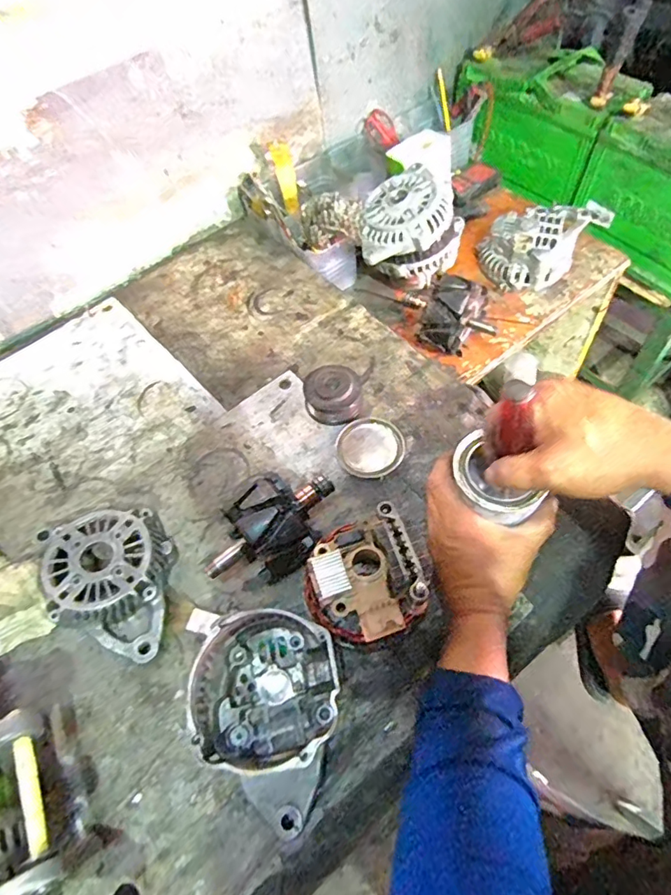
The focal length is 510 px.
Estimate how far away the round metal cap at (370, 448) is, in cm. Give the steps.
Edge pixels: (335, 448), (406, 448)
Real span ≈ 8.1 cm
Span in the image = 406 - 335 = 71 px
Depth = focal length · real span / span in the image = 510 · 8.1 / 71 = 58.2 cm
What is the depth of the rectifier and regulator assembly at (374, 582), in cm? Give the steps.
Edge pixels: (338, 527), (386, 638)
Real span ≈ 10.1 cm
Span in the image = √((386 - 338)² + (638 - 527)²) = 121 px
Depth = focal length · real span / span in the image = 510 · 10.1 / 121 = 42.6 cm
